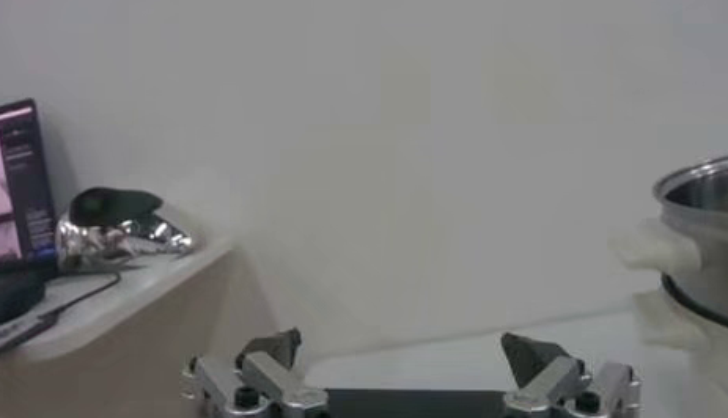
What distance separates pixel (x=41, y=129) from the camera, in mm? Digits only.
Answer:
784
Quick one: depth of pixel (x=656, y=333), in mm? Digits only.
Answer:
349
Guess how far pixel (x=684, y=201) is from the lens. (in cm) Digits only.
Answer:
40.0
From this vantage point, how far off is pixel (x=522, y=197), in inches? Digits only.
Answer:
27.0
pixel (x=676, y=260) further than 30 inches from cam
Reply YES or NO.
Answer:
NO
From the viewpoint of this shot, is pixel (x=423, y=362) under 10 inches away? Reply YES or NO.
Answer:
NO
